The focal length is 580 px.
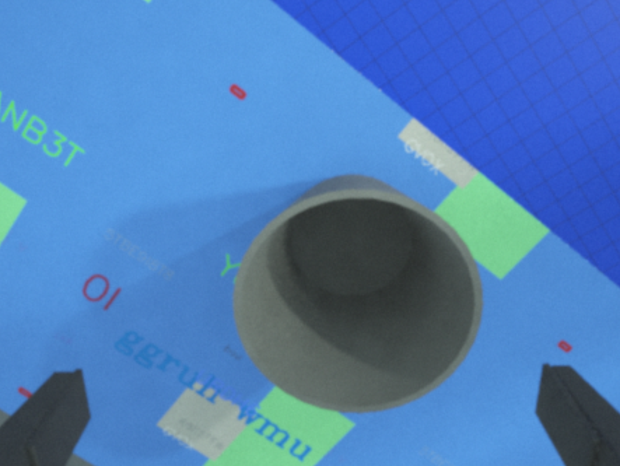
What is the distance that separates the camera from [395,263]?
283 millimetres

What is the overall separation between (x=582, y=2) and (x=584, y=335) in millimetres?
158

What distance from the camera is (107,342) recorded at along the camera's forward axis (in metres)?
0.309

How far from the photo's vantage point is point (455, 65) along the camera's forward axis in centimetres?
25.6

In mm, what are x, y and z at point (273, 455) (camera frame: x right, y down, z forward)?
(-21, 126, 330)

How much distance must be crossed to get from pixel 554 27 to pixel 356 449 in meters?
0.235

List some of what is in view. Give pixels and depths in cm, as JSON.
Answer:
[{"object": "cup", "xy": [357, 297], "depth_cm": 28.7}]

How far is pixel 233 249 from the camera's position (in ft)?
0.945

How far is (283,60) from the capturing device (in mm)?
257

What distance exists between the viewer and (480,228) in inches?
10.99

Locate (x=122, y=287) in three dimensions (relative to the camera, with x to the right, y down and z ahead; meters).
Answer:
(-0.096, 0.028, 0.298)

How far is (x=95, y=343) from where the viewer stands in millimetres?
309

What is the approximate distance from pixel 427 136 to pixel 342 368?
0.110 meters

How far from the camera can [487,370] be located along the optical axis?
305mm
